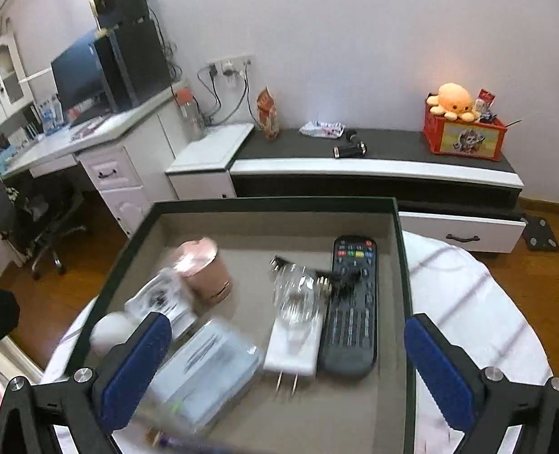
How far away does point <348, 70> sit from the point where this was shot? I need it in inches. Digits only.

40.4

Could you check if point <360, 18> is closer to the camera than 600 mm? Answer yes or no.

no

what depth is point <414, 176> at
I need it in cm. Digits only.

88.3

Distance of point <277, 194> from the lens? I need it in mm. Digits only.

1103

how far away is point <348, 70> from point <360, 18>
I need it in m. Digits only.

0.246

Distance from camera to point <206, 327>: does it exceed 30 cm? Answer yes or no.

no

